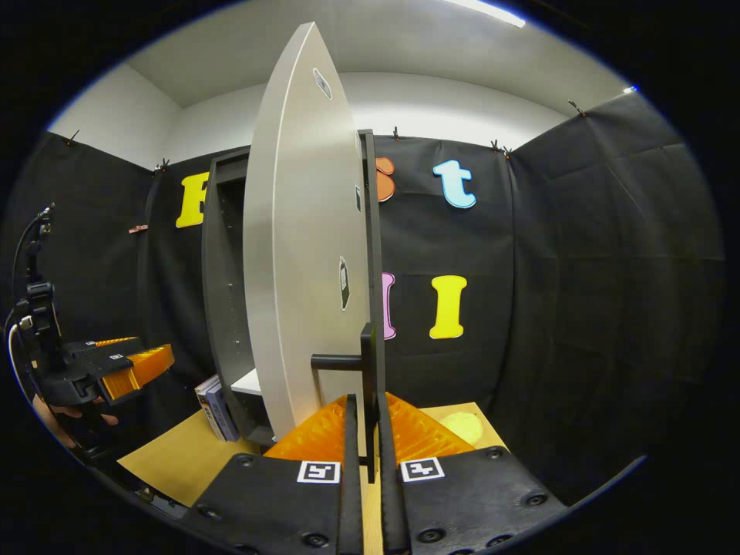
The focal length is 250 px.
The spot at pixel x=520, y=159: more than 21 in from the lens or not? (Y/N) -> N.
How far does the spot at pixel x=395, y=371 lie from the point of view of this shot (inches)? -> Somewhere near 10.4 in.
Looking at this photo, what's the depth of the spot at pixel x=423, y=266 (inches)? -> I'd estimate 10.2 in.
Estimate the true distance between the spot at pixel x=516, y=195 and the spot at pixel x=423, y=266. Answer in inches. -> About 6.3 in apart.
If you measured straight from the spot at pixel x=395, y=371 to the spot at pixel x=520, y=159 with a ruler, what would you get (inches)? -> ~13.0 in
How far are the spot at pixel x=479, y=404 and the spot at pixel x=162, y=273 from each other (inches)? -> 19.6 in
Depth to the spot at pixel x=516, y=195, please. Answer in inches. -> It's roughly 9.9 in from the lens.
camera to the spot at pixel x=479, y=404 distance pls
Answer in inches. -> It's roughly 10.6 in from the lens.
